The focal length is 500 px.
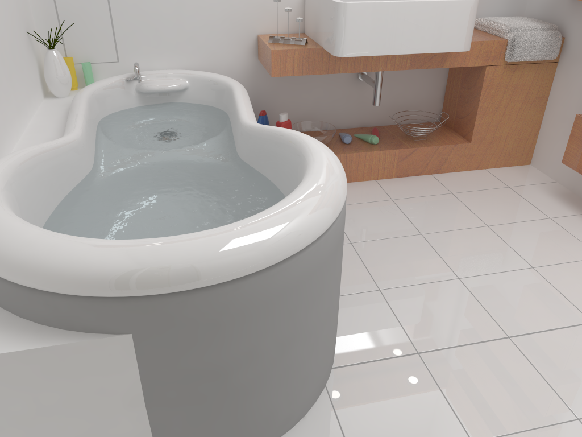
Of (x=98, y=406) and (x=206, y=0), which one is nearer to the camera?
(x=98, y=406)

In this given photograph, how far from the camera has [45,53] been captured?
7.83ft

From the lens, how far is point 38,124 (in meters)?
2.04

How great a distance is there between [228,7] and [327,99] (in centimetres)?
72

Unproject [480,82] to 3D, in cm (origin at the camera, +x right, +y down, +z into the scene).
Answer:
(98, -71, 261)

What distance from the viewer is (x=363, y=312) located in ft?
5.93

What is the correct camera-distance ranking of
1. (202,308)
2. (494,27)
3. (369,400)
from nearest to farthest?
1. (202,308)
2. (369,400)
3. (494,27)

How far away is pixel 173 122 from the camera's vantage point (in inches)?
87.9

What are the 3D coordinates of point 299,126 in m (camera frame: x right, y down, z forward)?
(0.05, -0.51, 2.77)

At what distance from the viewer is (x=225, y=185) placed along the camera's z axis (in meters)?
1.70

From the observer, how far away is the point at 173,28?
246cm

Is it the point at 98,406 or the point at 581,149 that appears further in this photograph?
the point at 581,149

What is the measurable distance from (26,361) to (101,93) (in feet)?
5.15

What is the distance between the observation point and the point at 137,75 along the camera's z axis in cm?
232

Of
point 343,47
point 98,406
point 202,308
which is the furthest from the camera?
point 343,47

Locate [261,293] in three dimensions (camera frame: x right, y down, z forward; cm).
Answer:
(-6, 16, 108)

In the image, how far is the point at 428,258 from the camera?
6.91 ft

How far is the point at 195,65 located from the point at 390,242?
1328mm

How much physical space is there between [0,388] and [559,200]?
2518 millimetres

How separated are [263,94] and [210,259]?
1892 millimetres

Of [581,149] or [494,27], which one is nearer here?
[581,149]

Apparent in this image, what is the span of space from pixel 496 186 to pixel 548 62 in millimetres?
688

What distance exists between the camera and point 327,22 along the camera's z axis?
2.21 meters
